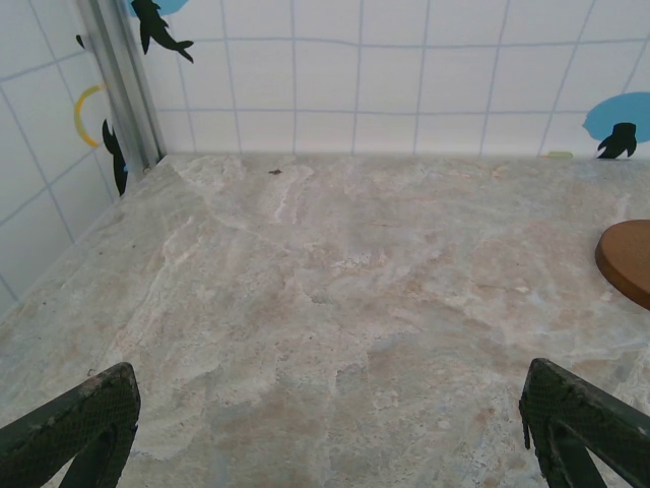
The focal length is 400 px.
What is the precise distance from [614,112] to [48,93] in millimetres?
586

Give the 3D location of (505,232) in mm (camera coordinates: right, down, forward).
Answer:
(150, -11, 328)

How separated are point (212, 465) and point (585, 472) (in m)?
0.163

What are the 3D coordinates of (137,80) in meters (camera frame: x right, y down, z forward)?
(-0.215, -0.191, 0.456)

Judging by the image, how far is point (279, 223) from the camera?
0.352 meters

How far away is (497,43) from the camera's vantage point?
1.352 ft

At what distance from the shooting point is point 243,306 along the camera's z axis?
27.2 cm

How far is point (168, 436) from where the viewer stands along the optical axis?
20.0 cm

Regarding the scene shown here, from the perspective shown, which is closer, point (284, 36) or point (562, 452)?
point (562, 452)

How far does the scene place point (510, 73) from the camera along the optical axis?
42.8cm

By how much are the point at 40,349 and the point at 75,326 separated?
0.023 meters

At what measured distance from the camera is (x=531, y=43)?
40.9 centimetres

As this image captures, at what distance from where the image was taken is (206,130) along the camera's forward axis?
0.503 meters

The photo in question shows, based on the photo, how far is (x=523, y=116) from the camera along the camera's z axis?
1.489 ft

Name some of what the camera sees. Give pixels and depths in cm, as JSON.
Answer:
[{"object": "bare marbled stone table", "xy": [335, 305], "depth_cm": 26.9}]

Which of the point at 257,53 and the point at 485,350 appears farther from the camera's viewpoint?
the point at 257,53

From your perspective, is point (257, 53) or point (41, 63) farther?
point (257, 53)

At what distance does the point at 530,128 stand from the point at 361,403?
40.0 cm
